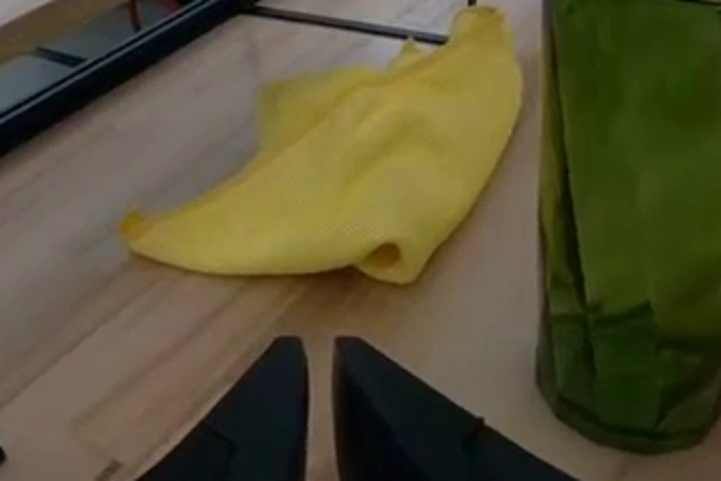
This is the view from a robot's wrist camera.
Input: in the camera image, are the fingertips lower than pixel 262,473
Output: no
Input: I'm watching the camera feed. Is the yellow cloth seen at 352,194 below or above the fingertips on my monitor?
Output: above
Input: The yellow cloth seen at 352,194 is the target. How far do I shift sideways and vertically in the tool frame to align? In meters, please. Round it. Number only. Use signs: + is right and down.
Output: +0.03, +0.03
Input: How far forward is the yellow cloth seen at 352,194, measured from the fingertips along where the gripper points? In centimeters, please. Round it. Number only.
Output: 21
